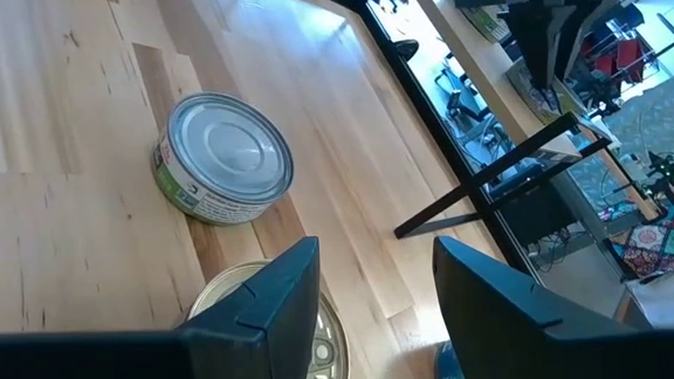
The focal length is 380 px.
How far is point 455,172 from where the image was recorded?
1.768 feet

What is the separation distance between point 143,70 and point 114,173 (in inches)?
3.70

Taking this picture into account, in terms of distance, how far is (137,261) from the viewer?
0.655ft

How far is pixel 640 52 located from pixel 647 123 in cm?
71.8

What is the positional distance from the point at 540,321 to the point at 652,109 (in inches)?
193.04

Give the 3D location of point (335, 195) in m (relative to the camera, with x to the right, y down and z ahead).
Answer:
(-0.001, 0.006, 0.336)

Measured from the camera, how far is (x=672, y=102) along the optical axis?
3.62 metres

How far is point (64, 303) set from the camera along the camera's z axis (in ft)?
0.56

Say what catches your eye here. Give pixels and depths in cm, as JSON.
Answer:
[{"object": "gold-topped can", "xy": [330, 369], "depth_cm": 18.8}, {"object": "silver-topped can", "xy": [225, 157], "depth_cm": 23.4}]

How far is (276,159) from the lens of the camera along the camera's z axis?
0.26 m

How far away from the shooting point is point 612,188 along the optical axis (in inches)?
115.72

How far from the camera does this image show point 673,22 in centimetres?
351.4

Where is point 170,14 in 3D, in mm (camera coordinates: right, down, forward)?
(-142, -149, 324)

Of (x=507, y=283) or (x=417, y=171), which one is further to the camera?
(x=417, y=171)

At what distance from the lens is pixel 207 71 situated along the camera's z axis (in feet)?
1.04

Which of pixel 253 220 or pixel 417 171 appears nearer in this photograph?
pixel 253 220

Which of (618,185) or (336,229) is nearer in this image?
(336,229)

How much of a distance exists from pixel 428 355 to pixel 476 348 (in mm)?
250
